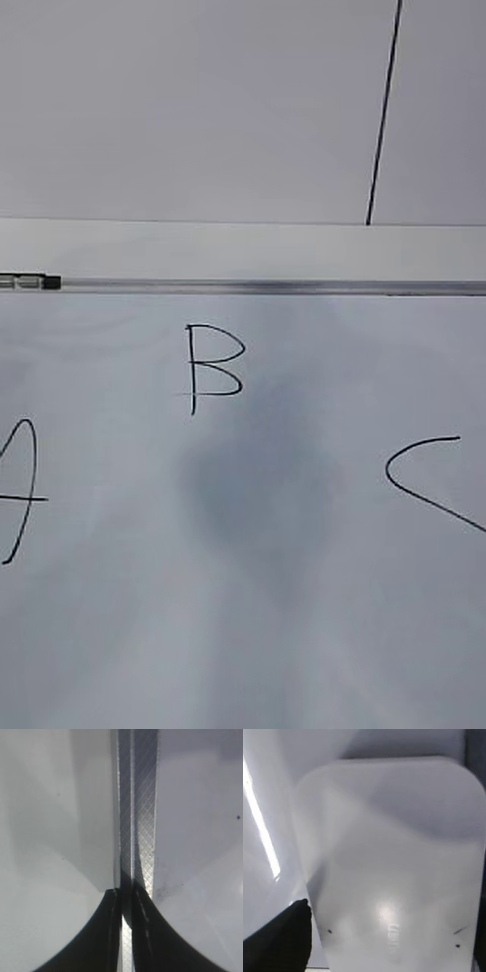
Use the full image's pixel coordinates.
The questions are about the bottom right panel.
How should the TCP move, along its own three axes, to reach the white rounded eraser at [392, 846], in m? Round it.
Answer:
right by 0.00 m, up by 0.04 m and back by 0.01 m
